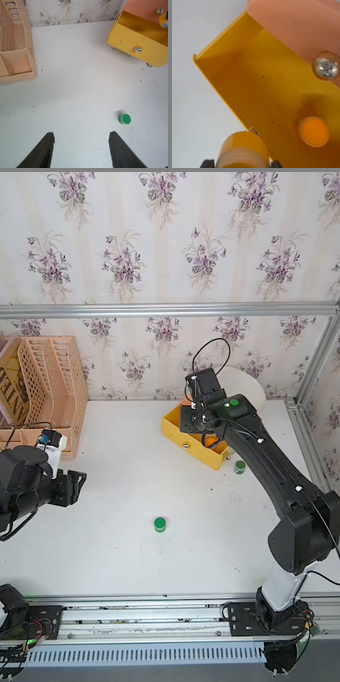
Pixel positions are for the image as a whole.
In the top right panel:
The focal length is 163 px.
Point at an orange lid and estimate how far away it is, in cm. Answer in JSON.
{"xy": [313, 132], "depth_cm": 19.8}
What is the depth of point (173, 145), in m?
0.357
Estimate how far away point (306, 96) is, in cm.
24.0
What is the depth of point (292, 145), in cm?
22.7
